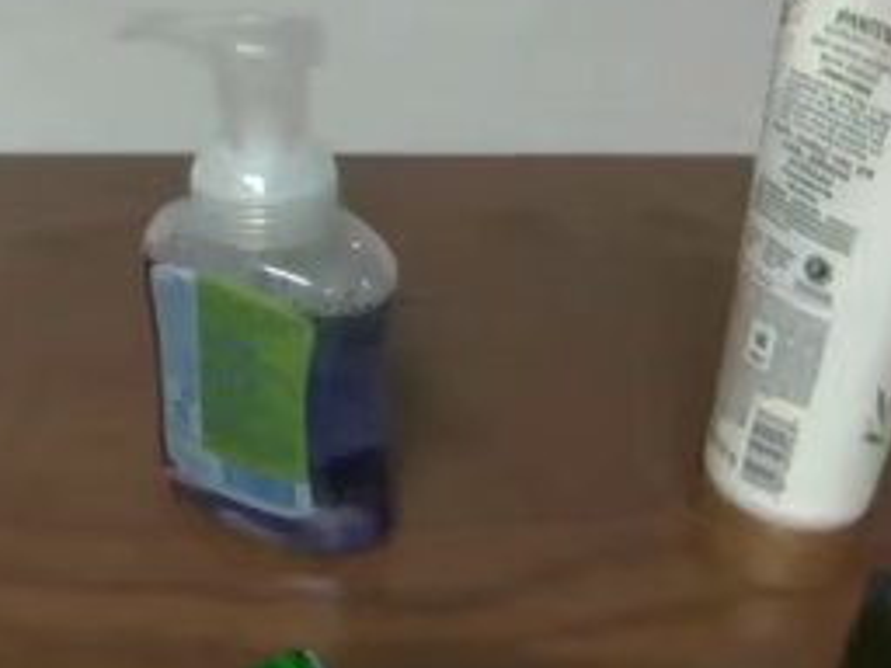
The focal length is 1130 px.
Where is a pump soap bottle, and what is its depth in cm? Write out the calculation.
Pixel: (273, 276)
Edges: (151, 292), (394, 273)
Span in pixels = √((394 − 151)² + (292 − 273)²) = 244 px
Physical span ≈ 7.1 cm
Distance from the camera = focal length × physical span / span in pixels = 1130 × 7.1 / 244 = 32.9 cm
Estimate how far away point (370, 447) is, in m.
0.34
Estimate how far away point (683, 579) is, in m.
0.34
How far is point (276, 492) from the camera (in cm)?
34.7
